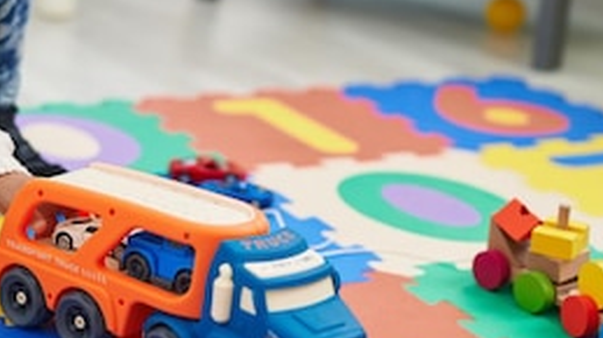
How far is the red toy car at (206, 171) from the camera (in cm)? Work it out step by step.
Edges: (166, 175), (241, 167)
Physical size ≈ 8.1 cm
Apparent size = √((241 - 166)² + (175 - 167)²) = 75 px
Focal length ≈ 1330 px
Depth = focal length · physical size / apparent size = 1330 · 8.1 / 75 = 143.6 cm
